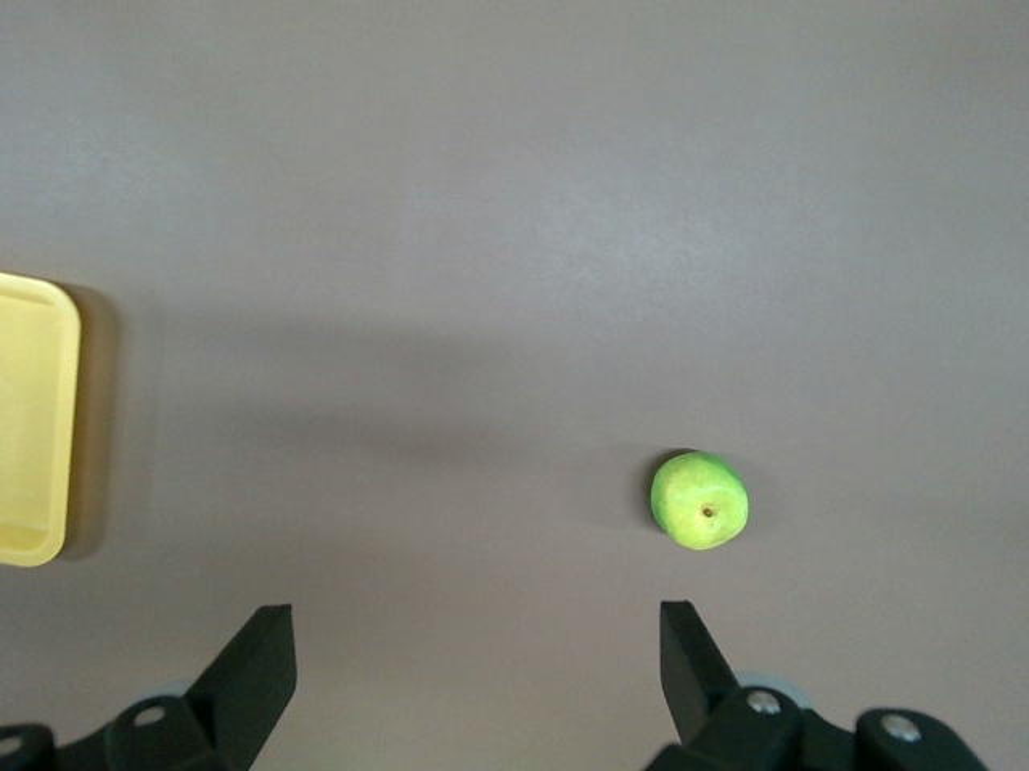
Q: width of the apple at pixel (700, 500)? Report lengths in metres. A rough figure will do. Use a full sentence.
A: The true width of the apple at pixel (700, 500) is 0.08 metres.
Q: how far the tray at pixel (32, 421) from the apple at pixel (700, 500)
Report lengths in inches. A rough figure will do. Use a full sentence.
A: The actual distance between the tray at pixel (32, 421) and the apple at pixel (700, 500) is close to 24 inches.
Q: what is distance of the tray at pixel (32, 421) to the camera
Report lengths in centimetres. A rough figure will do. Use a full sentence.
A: The distance from the camera to the tray at pixel (32, 421) is 57 centimetres.
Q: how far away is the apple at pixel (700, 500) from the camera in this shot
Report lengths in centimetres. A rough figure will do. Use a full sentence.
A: The camera sees the apple at pixel (700, 500) at a depth of 51 centimetres.
